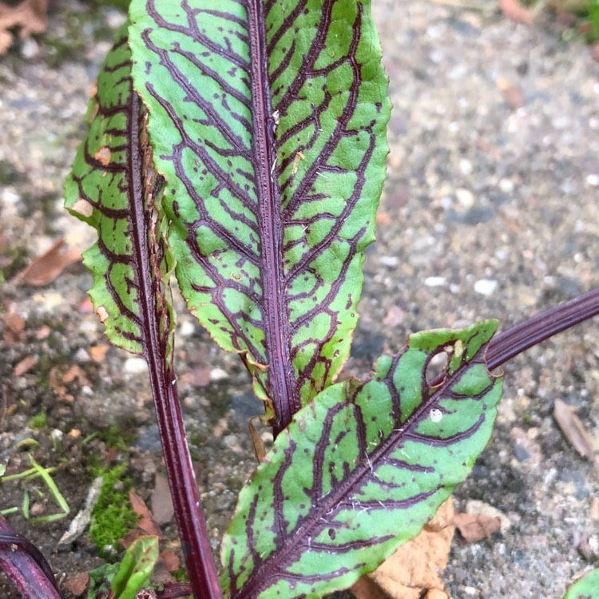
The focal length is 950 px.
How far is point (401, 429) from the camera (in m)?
0.161
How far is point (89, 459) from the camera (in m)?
0.181
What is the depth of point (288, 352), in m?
0.171
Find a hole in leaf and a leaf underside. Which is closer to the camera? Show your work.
Hole in leaf: pixel (436, 366), depth ≈ 19.6 cm
Leaf underside: pixel (122, 213), depth ≈ 17.2 cm
Depths: 17.2 < 19.6
Answer: leaf underside
